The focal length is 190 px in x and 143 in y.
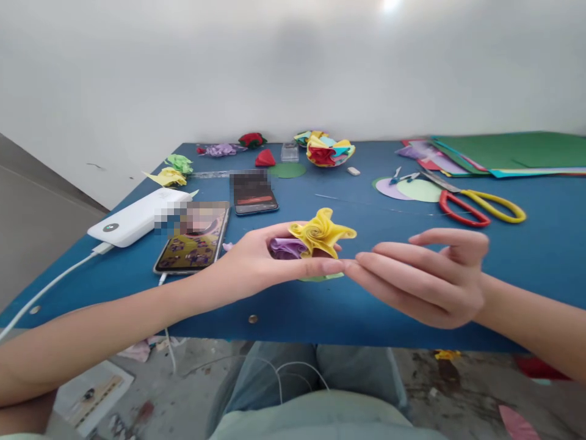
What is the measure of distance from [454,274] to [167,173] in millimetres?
457

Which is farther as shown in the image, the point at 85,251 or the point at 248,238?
the point at 85,251

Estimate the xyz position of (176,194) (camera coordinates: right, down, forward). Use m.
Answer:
(-0.205, -0.058, 0.325)

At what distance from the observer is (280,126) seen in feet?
1.83

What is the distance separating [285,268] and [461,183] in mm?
442

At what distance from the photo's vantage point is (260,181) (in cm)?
39.7

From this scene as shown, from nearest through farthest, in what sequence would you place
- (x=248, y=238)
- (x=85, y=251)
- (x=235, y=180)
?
1. (x=248, y=238)
2. (x=85, y=251)
3. (x=235, y=180)

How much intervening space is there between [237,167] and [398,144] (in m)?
0.45

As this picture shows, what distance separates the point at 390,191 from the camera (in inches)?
15.06

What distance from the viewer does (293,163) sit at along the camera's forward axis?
18.18 inches

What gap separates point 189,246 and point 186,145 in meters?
0.49

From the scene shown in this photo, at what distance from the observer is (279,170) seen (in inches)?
17.17

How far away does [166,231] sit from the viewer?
0.28 m

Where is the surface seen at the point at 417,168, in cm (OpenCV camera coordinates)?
(27.1, -15.1, 44.4)

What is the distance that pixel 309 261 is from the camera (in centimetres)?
14.3

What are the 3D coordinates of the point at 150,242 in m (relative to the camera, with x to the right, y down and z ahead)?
(-0.206, 0.042, 0.265)

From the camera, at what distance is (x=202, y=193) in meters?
0.37

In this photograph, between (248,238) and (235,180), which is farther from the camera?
(235,180)

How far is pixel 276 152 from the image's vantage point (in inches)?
20.10

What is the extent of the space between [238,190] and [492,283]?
36.6cm

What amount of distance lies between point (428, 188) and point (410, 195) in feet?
0.16

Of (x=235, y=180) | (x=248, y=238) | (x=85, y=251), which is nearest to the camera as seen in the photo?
(x=248, y=238)
